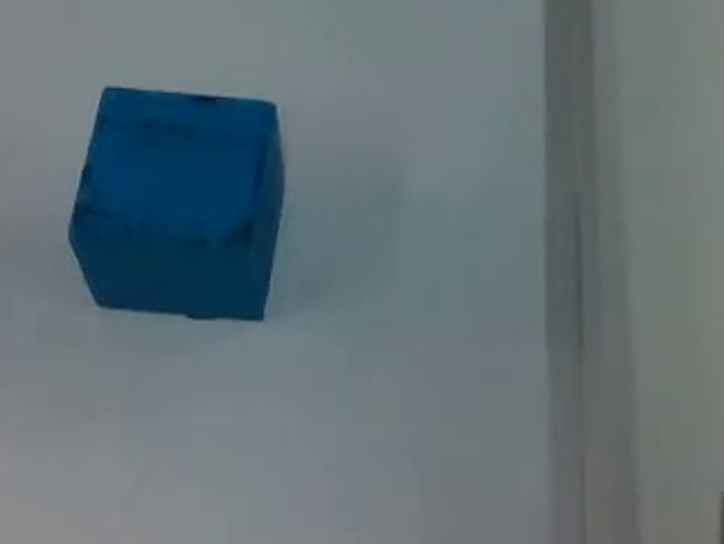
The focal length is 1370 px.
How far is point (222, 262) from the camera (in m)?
0.377
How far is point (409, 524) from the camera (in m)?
0.376
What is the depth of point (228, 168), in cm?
37.5
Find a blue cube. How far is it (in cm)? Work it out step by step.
Position in the image: (181, 190)
Edges: (165, 312), (189, 96)
Size in the image = √((189 - 165)² + (312 - 96)²) = 217 px
Physical size ≈ 6.4 cm
Depth = focal length × physical size / size in the image = 1370 × 6.4 / 217 = 40.4 cm
